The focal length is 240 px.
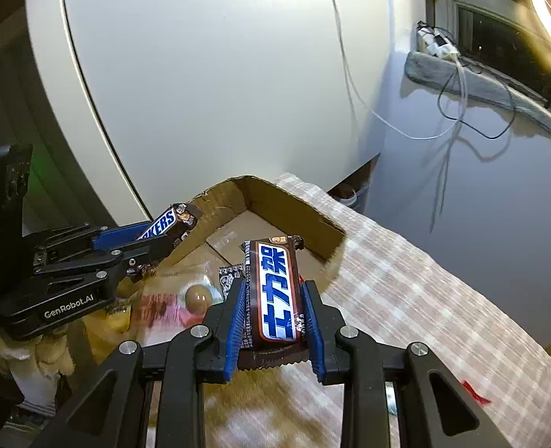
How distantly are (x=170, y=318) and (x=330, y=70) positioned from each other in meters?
0.437

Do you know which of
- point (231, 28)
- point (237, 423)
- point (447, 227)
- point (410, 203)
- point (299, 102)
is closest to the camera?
point (237, 423)

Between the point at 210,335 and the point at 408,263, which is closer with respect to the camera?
the point at 210,335

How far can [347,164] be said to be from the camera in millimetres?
555

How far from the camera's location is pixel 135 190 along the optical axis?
0.804ft

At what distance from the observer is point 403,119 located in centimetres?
52.8

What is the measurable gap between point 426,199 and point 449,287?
476 mm

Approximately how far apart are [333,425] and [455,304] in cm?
18.3

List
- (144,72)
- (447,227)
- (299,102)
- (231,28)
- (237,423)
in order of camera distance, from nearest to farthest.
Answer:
(237,423) < (144,72) < (231,28) < (299,102) < (447,227)

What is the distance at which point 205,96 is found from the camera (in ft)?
0.806

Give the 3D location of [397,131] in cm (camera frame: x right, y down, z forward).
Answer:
(34.2, -25.9, 56.4)

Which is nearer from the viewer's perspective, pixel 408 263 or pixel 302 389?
pixel 302 389

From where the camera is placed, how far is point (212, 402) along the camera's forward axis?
16.7 cm

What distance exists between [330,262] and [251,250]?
3.78 inches

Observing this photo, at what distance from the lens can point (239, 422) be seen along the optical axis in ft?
0.502

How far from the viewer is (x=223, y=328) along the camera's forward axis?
0.078 meters

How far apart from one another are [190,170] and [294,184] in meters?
0.161

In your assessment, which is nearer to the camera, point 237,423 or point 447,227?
point 237,423

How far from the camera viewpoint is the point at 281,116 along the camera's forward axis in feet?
1.123

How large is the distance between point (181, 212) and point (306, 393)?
0.190m

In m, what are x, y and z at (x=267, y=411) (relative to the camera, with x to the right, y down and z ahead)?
(-0.006, 0.164, 0.160)

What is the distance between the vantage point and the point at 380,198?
755mm

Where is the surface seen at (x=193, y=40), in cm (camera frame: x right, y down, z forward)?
(-8.9, -20.4, 19.3)
